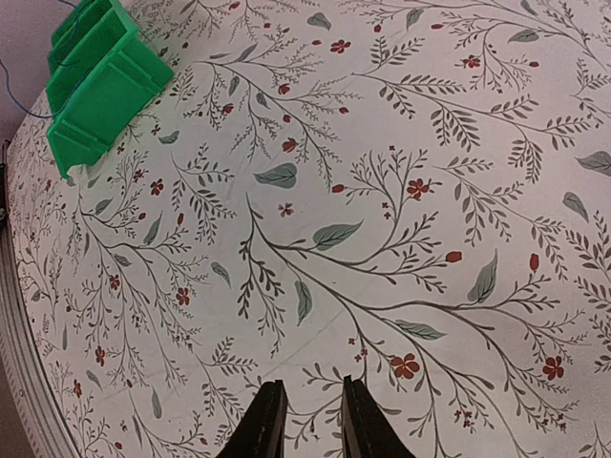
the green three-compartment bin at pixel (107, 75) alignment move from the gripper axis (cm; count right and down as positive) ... [-19.4, -11.3]
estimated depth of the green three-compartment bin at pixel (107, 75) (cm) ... 25.2
